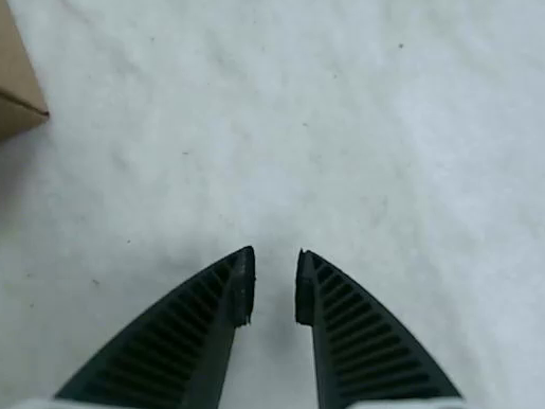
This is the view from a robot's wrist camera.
The distance from the camera to the spot at x=90, y=40 is 16.4 centimetres.
From the lens, the spot at x=238, y=94 is about 15.8 centimetres away.
Straight-line distance, the spot at x=412, y=258 to the spot at x=210, y=288: 6.6 centimetres.
The distance from the spot at x=112, y=141 to the spot at x=274, y=249 is 6.4 centimetres.
Seen from the camera, the spot at x=210, y=288 lies at a depth of 11.9 centimetres.
Relative to the camera, the spot at x=274, y=249 sits at a depth of 15.1 centimetres.
